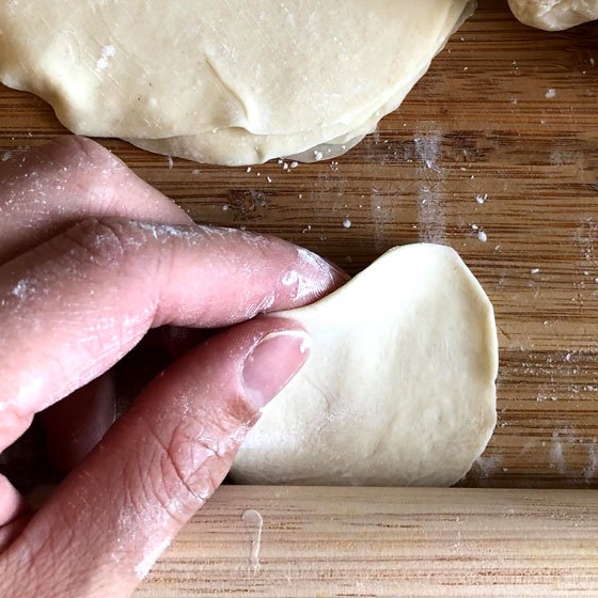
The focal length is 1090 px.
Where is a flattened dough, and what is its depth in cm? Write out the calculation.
Position in the image: (384, 381)
Endpoints: (286, 482), (478, 283)
Apparent size = sqrt((478 - 286)**2 + (482 - 283)**2) = 277 px
True size ~ 6.0 cm
Depth = focal length * true size / apparent size = 1090 * 6.0 / 277 = 23.6 cm
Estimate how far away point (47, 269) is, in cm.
19.2
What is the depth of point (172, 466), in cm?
19.9
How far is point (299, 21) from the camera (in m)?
0.24
